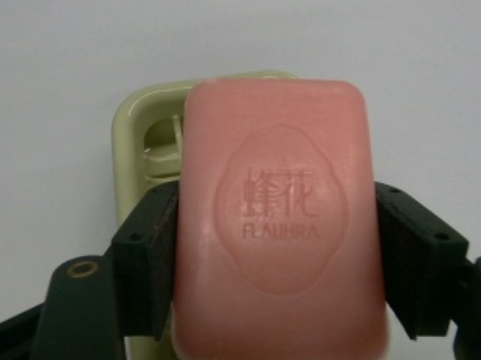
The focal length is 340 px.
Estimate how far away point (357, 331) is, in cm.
7.6
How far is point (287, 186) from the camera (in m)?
0.082
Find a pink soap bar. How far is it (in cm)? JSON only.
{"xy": [280, 309], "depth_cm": 7.7}
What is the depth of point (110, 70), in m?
0.178
